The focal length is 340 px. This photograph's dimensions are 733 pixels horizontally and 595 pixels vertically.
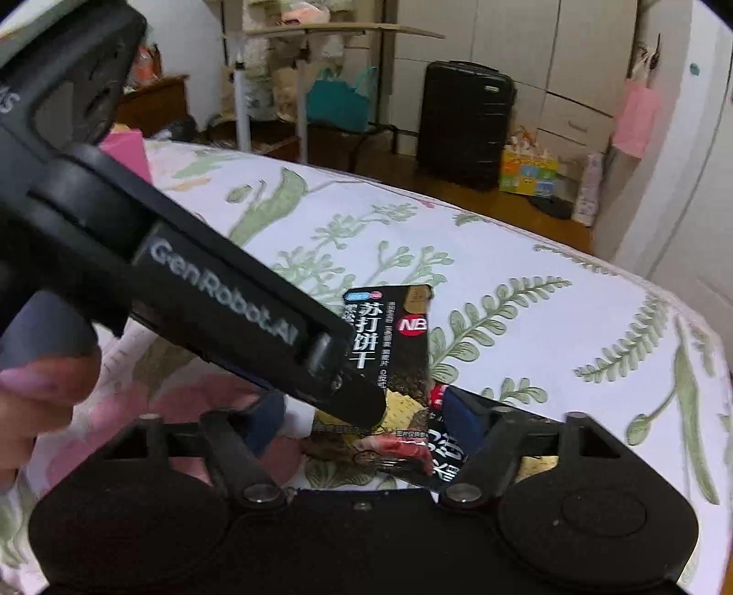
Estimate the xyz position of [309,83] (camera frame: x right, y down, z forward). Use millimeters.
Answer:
(-201, -933, 1117)

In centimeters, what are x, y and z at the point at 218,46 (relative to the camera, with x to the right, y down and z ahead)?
(-79.3, -152.2, 133.0)

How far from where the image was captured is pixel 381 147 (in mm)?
1574

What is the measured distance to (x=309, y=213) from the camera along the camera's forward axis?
316 millimetres

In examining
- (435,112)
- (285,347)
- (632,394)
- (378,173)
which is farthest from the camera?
(378,173)

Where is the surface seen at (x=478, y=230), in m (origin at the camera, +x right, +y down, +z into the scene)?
(0.114, -0.085, 0.309)

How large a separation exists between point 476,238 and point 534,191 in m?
1.337

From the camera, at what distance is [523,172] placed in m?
1.289

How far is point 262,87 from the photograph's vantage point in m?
1.337

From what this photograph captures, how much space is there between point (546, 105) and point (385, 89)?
736mm

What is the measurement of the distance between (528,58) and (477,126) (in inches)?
17.51

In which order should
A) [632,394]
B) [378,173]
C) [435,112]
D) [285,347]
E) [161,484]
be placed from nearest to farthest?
[161,484] < [285,347] < [632,394] < [435,112] < [378,173]

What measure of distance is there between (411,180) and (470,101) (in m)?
0.434

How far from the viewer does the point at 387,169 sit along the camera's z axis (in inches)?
56.51

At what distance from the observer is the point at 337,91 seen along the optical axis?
1206mm

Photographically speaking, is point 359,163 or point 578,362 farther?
point 359,163

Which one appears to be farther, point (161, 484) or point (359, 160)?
point (359, 160)

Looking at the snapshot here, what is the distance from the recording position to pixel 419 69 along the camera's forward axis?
122.2 cm

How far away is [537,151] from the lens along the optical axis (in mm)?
1237

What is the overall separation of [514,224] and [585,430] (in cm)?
130.0

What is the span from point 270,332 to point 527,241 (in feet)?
1.001

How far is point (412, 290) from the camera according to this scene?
0.695 feet
